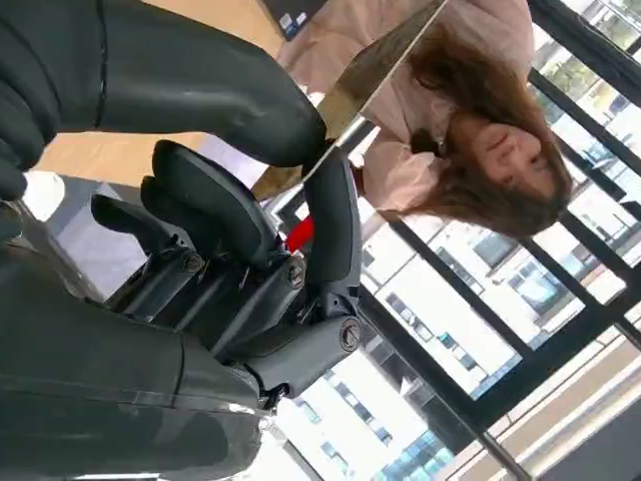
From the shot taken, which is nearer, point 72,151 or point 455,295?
point 72,151

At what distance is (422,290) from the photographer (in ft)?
11.542

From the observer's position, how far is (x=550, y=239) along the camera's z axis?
10.563 feet

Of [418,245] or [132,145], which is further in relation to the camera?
[418,245]

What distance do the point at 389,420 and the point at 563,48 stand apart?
315.3cm

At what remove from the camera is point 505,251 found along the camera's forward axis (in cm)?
334.7

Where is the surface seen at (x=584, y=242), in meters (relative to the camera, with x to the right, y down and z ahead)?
(1.905, 0.012, 3.117)

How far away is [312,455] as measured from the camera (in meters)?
3.751

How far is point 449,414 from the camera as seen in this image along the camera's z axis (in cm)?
352.0

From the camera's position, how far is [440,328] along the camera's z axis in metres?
3.457

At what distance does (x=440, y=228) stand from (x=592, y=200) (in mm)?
1087

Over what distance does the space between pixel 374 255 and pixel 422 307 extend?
578mm

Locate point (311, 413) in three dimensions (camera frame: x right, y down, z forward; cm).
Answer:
(-7.4, 151.4, 377.3)

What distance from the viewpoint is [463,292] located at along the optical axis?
340.4 centimetres

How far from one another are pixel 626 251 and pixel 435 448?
2.104 metres

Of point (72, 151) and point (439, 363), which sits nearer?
point (72, 151)

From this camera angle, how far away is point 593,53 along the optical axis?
2.925 meters

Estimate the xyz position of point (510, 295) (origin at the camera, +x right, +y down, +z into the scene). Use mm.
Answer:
(1459, 421, 3325)

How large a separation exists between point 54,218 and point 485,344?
2.994 m

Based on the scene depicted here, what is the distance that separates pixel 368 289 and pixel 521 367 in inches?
51.30

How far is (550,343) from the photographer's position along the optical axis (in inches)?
125.35
